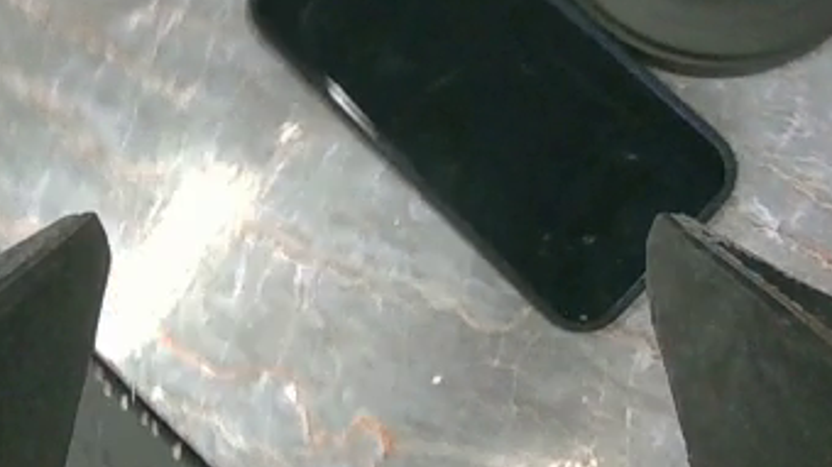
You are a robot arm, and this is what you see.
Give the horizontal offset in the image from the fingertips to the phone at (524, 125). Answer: 44 millimetres to the right.
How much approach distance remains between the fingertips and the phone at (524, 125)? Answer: ~102 millimetres.
